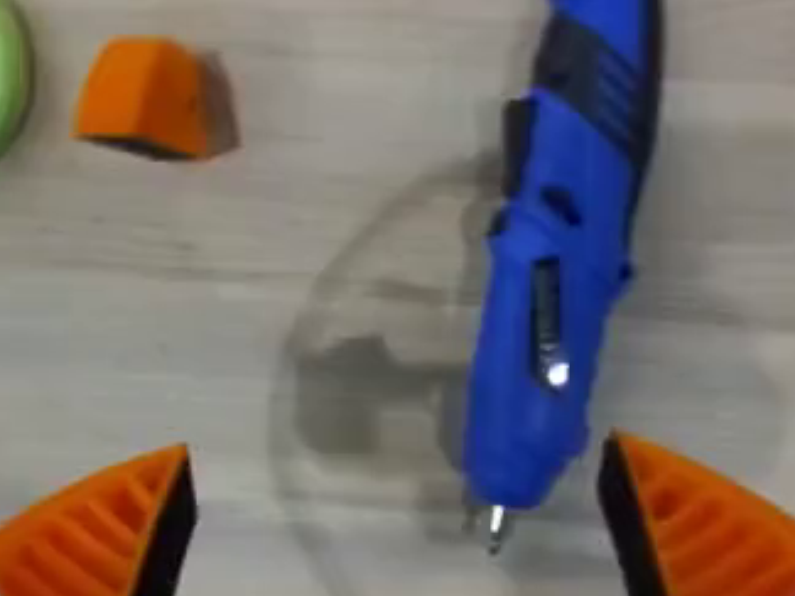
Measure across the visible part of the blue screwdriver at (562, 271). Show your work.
Actual size ≈ 5.2 cm
Opposite edges: (492, 262), (628, 280)
Size in pixels = √((628 - 492)² + (280 - 262)²) = 137 px
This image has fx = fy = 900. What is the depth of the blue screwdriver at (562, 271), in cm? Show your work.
Distance = focal length · actual size / size in pixels = 900 · 5.2 / 137 = 34.2 cm
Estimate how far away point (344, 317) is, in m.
0.37
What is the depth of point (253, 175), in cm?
36.0
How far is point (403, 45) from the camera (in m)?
0.35
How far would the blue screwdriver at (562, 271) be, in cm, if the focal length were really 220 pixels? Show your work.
Distance = focal length · actual size / size in pixels = 220 · 5.2 / 137 = 8.4 cm
